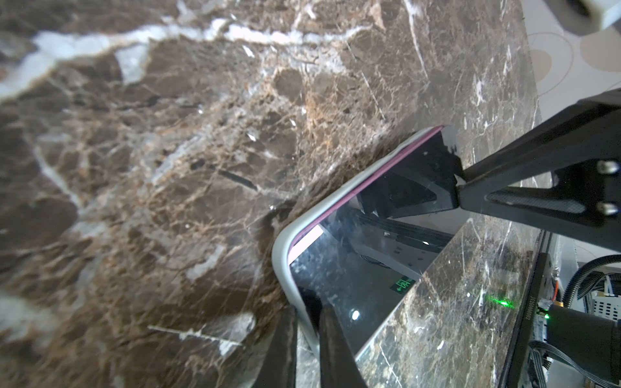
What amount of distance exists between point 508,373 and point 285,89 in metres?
0.372

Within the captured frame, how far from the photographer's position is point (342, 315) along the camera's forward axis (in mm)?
104

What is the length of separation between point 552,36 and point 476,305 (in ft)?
1.398

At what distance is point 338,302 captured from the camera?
0.334 feet

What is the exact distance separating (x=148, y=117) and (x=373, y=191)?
0.100 m

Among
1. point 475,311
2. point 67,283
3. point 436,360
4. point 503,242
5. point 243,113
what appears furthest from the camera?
point 503,242

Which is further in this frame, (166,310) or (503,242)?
(503,242)

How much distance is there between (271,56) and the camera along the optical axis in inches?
3.85

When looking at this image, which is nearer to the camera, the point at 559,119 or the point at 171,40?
the point at 171,40

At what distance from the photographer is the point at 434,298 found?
0.554ft

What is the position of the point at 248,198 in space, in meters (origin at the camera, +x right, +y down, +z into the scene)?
(-0.025, 0.002, 0.091)

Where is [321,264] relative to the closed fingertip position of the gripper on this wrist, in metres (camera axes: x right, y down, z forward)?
(0.007, -0.021, 0.002)

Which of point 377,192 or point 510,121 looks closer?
point 377,192

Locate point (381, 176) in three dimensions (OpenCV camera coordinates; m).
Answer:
(0.040, -0.008, 0.117)

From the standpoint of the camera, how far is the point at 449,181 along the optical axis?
0.502 ft

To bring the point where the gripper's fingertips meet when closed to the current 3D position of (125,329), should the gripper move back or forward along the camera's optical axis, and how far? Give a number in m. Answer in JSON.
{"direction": "back", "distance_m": 0.025}

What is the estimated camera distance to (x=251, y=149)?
3.62 inches

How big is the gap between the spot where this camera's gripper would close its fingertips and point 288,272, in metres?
0.024

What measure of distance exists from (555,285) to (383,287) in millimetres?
412

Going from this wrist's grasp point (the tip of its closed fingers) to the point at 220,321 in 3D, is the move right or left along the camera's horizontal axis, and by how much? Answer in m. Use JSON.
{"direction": "left", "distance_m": 0.033}

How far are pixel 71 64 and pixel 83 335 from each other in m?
0.075

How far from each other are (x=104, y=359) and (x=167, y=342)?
0.053ft

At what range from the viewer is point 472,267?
20.6 cm

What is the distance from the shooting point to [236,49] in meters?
0.089

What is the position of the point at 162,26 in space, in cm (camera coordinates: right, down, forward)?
(-5.1, -5.4, 7.6)

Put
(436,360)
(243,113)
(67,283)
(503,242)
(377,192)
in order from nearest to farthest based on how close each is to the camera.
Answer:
(67,283) → (243,113) → (377,192) → (436,360) → (503,242)

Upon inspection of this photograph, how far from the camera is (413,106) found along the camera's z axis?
0.514 feet
